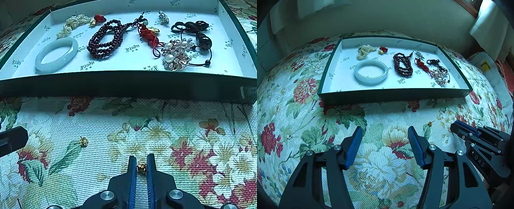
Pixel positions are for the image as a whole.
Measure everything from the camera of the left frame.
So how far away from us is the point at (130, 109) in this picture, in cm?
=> 15.9 cm
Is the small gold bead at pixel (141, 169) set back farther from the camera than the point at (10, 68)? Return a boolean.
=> false
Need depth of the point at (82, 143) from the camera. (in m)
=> 0.146 m
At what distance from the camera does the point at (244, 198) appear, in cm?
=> 9.4 cm
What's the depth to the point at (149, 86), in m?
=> 0.147 m
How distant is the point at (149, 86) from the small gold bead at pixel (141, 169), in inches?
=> 2.7 in
